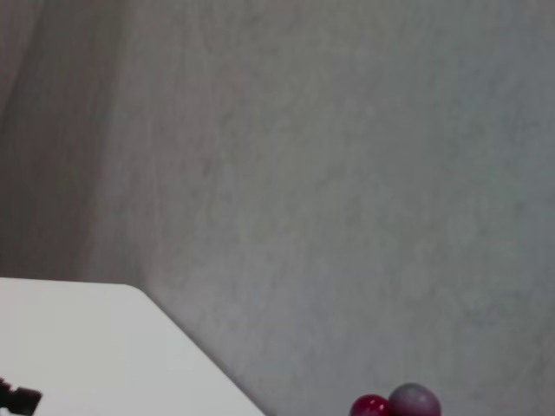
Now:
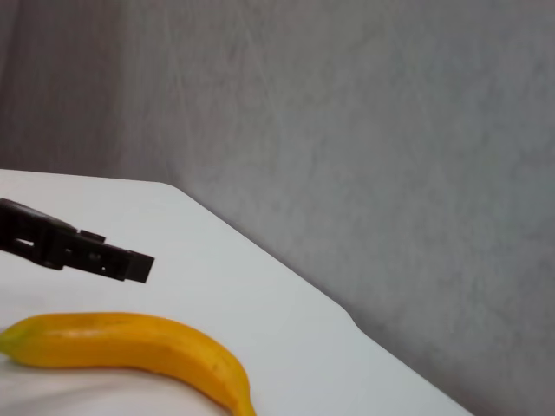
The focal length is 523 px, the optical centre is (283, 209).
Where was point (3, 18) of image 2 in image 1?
out of view
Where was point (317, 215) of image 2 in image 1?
[273, 339]
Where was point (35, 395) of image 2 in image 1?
out of view
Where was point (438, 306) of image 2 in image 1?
out of view
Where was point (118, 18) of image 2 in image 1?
[104, 115]
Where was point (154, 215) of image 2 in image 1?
[110, 327]
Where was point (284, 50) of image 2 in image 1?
[255, 173]
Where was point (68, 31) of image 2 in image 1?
[56, 118]
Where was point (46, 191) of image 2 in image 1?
[2, 301]
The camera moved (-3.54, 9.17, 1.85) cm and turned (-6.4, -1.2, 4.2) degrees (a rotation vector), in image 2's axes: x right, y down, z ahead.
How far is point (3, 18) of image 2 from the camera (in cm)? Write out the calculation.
In image 1: out of view, so can't triangulate
Estimated depth: about 135.8 cm
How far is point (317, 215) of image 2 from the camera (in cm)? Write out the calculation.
In image 1: (273, 339)
Lens distortion: small
Corrected for the turn = (273, 339) rotated by (6.4, 1.2, -4.2) degrees = (291, 278)
Parallax in y = 278 - 215 = 63 px
Pixels from centre = 278 - 209 = 69 px
Depth = (focal length * move down - pixels from centre * move ahead) / parallax = (523 * 9.17 - 69 * 1.85) / 63 = (4795.91 - 127.65) / 63 = 4668.26 / 63 = 74.1 cm
